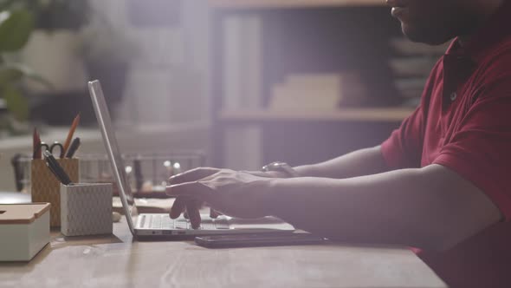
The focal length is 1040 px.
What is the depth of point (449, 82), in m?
1.59
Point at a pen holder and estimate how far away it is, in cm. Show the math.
Location: (51, 185)
Edges: (49, 224), (57, 159)
Size in pixels = √((57 - 49)² + (224 - 159)²) = 65 px
Real size ≈ 9.5 cm
Distance = focal length · real size / size in pixels = 1040 · 9.5 / 65 = 152.0 cm
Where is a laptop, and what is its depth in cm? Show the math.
Location: (163, 220)
Edges: (88, 88), (291, 231)
Size in pixels = √((291 - 88)² + (231 - 88)²) = 248 px
Real size ≈ 34.7 cm
Distance = focal length · real size / size in pixels = 1040 · 34.7 / 248 = 145.5 cm
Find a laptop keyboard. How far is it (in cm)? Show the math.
Location: (180, 223)
Edges: (142, 221), (228, 225)
Size in pixels = √((228 - 142)² + (225 - 221)²) = 86 px
Real size ≈ 12.2 cm
Distance = focal length · real size / size in pixels = 1040 · 12.2 / 86 = 147.5 cm
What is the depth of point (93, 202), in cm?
143.7
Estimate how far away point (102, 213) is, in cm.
144.2
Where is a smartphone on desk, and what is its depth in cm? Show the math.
Location: (257, 240)
Edges: (195, 242), (325, 238)
Size in pixels = √((325 - 195)² + (242 - 238)²) = 130 px
Real size ≈ 17.0 cm
Distance = focal length · real size / size in pixels = 1040 · 17.0 / 130 = 136.0 cm
